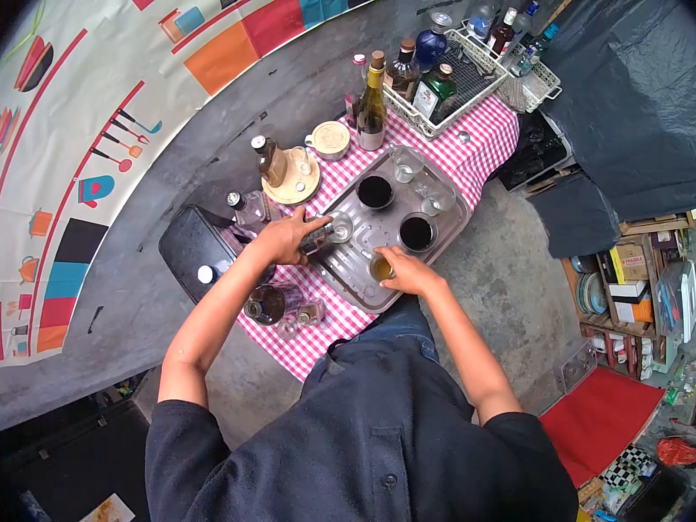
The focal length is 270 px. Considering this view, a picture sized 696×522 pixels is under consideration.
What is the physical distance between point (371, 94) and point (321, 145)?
8.03 inches

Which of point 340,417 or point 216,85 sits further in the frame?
point 216,85

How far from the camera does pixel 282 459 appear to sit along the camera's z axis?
0.200 m

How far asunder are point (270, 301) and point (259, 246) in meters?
0.130

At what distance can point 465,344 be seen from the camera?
0.401 metres

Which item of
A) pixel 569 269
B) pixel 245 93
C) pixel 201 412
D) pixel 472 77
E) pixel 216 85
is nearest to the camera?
pixel 201 412

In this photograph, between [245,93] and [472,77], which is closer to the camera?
[245,93]

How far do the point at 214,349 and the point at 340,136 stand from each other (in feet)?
1.878

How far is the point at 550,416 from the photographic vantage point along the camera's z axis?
3.816 ft

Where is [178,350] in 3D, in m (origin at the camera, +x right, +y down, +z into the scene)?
(-0.245, 0.127, 0.314)

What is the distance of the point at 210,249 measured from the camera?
46.8 centimetres

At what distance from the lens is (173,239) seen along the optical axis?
1.548 ft

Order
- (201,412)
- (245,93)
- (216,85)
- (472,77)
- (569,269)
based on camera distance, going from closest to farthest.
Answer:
(201,412)
(216,85)
(245,93)
(472,77)
(569,269)

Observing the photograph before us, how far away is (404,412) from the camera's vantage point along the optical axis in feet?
0.834

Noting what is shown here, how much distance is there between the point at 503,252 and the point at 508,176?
438 millimetres

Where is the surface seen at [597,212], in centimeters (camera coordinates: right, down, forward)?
(123.9, -24.5, 88.0)

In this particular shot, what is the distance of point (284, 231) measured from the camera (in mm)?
468

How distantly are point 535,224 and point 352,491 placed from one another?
5.680 ft

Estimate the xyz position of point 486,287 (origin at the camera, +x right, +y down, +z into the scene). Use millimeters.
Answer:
(782, 149, 1367)

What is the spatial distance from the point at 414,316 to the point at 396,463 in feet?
1.816

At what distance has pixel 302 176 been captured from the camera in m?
0.670

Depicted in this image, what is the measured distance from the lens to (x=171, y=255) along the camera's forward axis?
0.469 metres
